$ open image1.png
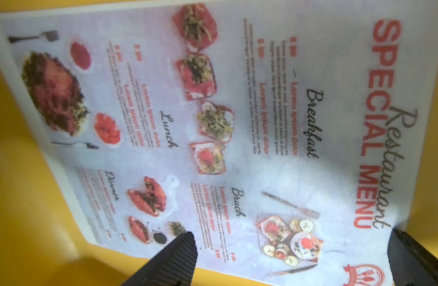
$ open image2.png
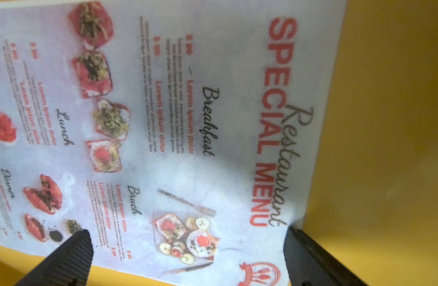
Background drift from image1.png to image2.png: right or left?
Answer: Left
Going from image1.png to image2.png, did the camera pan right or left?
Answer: Right
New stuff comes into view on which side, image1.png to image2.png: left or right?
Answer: Right
